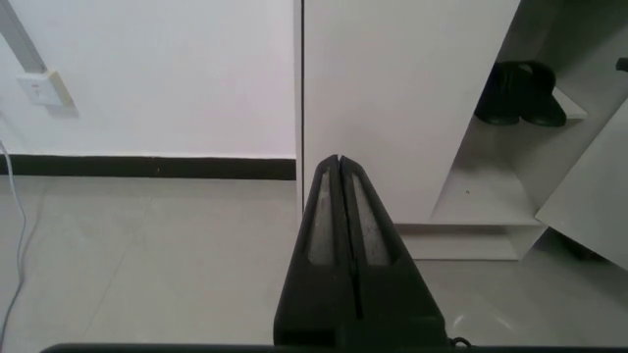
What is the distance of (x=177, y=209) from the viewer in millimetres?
671

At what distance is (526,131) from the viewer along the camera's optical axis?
1.861ft

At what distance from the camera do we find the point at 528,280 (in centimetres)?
60.0

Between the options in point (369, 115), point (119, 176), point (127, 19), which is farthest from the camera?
point (119, 176)

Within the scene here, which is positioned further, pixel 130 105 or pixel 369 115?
pixel 130 105

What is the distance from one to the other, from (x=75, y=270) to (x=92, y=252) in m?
0.040

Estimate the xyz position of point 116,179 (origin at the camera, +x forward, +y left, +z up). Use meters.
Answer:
(0.722, 0.440, 0.003)

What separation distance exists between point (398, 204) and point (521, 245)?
0.311 metres

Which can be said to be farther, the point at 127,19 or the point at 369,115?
the point at 127,19

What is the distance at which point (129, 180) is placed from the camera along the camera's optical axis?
0.721 meters

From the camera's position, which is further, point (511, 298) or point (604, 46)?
point (511, 298)

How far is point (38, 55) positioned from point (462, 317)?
0.872m

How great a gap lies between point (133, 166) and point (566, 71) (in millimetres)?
821

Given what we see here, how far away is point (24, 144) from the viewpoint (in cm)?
67.6

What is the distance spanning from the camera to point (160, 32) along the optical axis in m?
0.534

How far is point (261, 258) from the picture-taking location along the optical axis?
0.605m

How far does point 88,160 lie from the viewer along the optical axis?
2.273 feet

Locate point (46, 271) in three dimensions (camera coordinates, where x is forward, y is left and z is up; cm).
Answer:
(57.8, 47.9, -16.4)

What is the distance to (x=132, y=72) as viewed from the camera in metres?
0.576

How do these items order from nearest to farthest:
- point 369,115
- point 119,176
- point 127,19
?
point 369,115, point 127,19, point 119,176

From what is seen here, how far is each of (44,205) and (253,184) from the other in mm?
439

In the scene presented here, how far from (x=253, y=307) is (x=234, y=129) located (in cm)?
34.4

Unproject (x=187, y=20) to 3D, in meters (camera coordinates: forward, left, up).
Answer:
(0.521, 0.201, 0.264)
